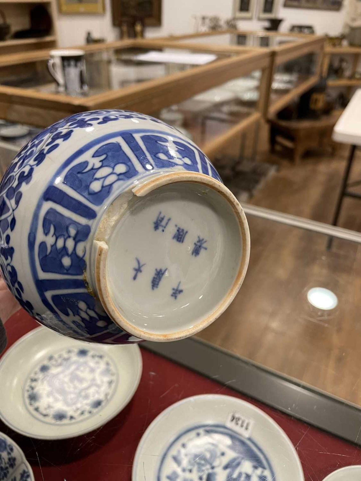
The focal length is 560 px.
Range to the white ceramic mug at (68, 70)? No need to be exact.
Around 4 ft.
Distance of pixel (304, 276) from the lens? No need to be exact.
4 ft, roughly.
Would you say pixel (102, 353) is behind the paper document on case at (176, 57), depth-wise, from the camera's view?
no
